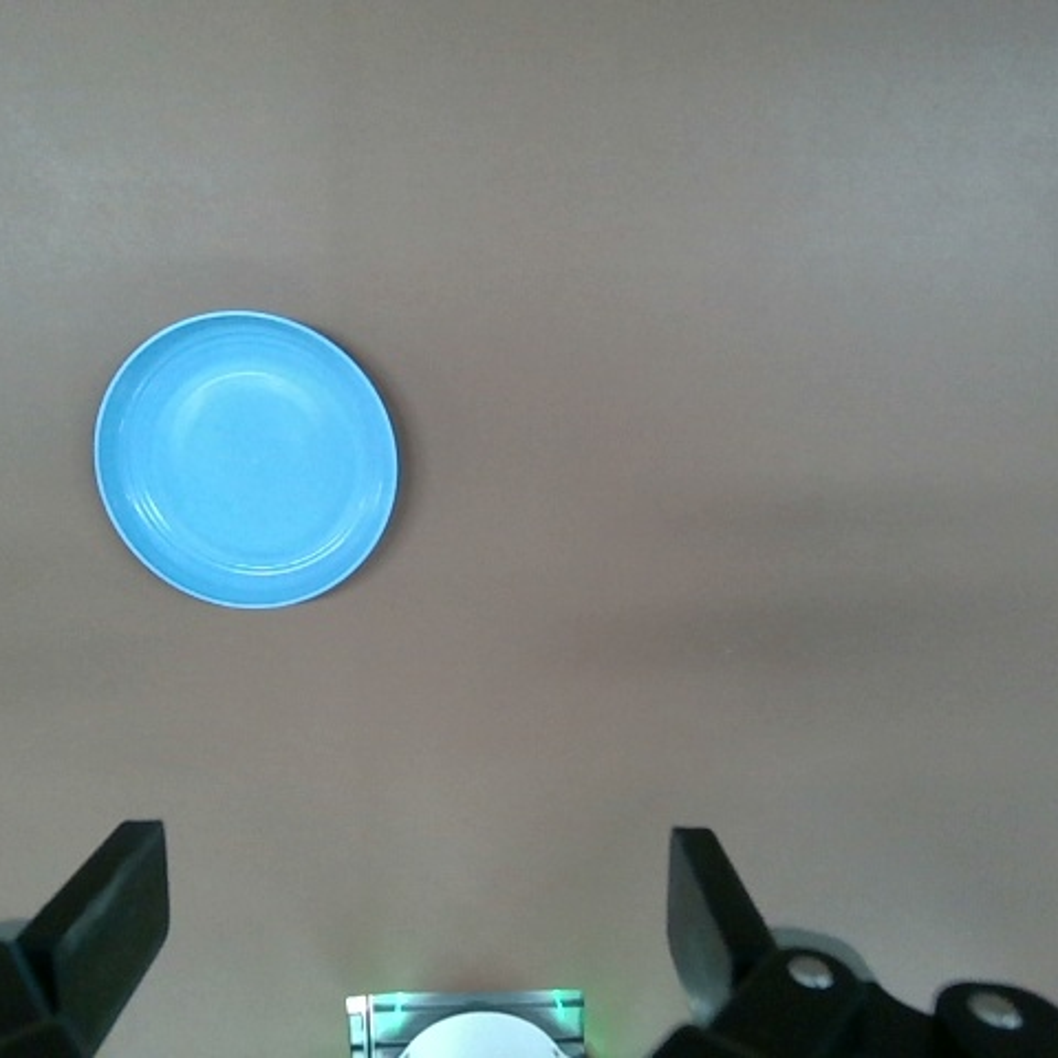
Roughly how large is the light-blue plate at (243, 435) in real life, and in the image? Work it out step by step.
True size ≈ 19.9 cm
Opposite edges: (95, 459), (395, 459)
Size in pixels = 395 − 95 = 300 px
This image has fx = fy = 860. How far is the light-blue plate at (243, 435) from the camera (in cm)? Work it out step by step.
Depth = focal length × true size ÷ size in pixels = 860 × 19.9 ÷ 300 = 57.0 cm
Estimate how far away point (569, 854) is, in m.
0.665
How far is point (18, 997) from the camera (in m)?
0.102
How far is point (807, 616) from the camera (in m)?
0.620
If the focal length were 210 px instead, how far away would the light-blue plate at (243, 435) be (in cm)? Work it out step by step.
Depth = focal length × true size ÷ size in pixels = 210 × 19.9 ÷ 300 = 13.9 cm
